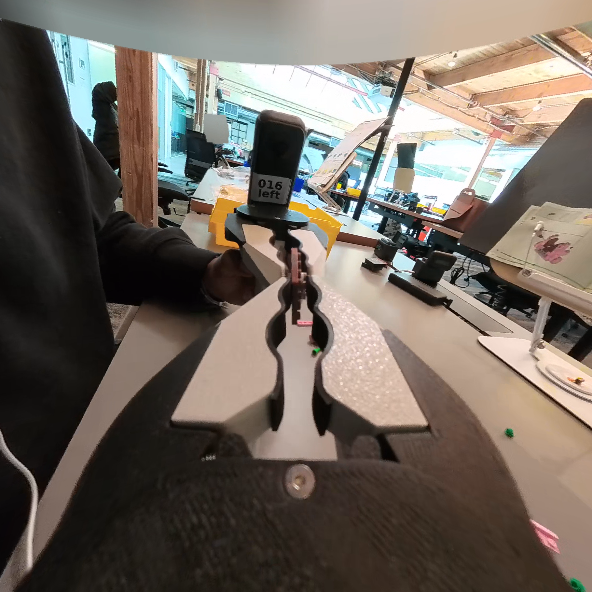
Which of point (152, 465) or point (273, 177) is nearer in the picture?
point (152, 465)

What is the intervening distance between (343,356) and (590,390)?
0.527 meters

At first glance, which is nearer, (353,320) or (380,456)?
(380,456)

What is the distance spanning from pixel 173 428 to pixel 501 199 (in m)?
0.595

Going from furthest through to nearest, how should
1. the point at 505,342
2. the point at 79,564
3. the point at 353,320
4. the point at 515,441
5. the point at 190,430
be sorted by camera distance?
the point at 505,342, the point at 515,441, the point at 353,320, the point at 190,430, the point at 79,564

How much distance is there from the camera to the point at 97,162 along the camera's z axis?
297 millimetres

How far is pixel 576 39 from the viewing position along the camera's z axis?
3.526 m

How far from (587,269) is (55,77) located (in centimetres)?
58.6

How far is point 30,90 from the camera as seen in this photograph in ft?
0.606

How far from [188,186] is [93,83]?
2.490m

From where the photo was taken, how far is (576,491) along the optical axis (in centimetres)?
22.9

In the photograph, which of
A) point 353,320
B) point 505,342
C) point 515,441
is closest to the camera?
point 353,320

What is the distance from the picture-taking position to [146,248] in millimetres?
324

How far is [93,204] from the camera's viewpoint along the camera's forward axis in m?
0.289

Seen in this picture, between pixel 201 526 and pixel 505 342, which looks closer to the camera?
pixel 201 526

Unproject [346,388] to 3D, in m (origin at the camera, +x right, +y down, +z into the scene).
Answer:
(0.014, 0.026, 0.072)

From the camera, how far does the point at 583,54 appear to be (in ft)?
11.989

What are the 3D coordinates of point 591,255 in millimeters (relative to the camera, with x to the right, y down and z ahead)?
(382, -51, 333)

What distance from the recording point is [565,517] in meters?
0.205

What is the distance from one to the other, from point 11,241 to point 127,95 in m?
1.890

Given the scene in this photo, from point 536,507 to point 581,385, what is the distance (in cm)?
29.4

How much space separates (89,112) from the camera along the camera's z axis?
3.940m

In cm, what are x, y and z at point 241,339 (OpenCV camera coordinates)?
(-1.9, 1.5, 8.9)
